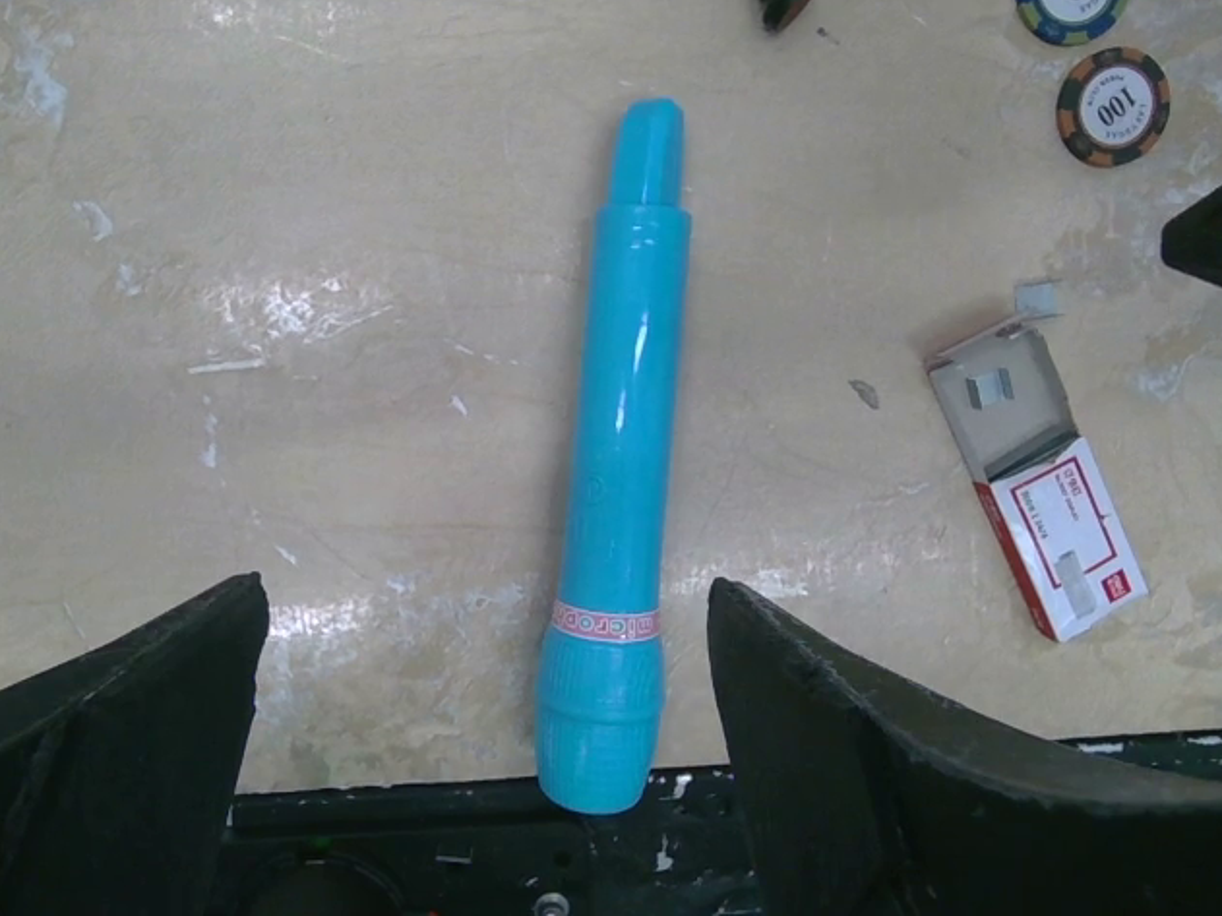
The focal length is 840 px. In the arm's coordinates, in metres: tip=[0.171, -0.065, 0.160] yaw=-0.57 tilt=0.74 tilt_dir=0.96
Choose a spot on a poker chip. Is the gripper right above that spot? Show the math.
Poker chip: at (1114, 91)
Going straight down, the gripper lands at: (488, 480)
Gap right in the picture ≈ 0.218 m
Gap up in the picture ≈ 0.140 m
Picture right, in the arm's axes = (cos(yaw), sin(yaw)) = (cos(-0.57), sin(-0.57)) = (0.842, -0.540)
Picture up, in the arm's axes = (-sin(yaw), cos(yaw)) = (0.540, 0.842)
Move = gap right × picture right + gap up × picture up = 0.218 × (0.842, -0.540) + 0.140 × (0.540, 0.842) = (0.259, 0.000) m
Goal = tip + move = (0.171, -0.065) + (0.259, 0.000) = (0.430, -0.065) m
Distance to move = √(0.259² + 0.000²) = 0.259 m
Lined up (within 0.02 m)? 0.259 ≥ 0.02, so no
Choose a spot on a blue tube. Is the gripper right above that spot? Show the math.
Blue tube: at (601, 645)
Going straight down, the gripper lands at: (488, 480)
Gap right in the picture ≈ 0.037 m
Gap up in the picture ≈ -0.049 m
Picture right, in the arm's axes = (cos(yaw), sin(yaw)) = (cos(-0.57), sin(-0.57)) = (0.842, -0.540)
Picture up, in the arm's axes = (-sin(yaw), cos(yaw)) = (0.540, 0.842)
Move = gap right × picture right + gap up × picture up = 0.037 × (0.842, -0.540) + (-0.049) × (0.540, 0.842) = (0.005, -0.061) m
Goal = tip + move = (0.171, -0.065) + (0.005, -0.061) = (0.176, -0.126) m
Distance to move = √(0.005² + (-0.061)²) = 0.061 m
Lined up (within 0.02 m)? 0.061 ≥ 0.02, so no
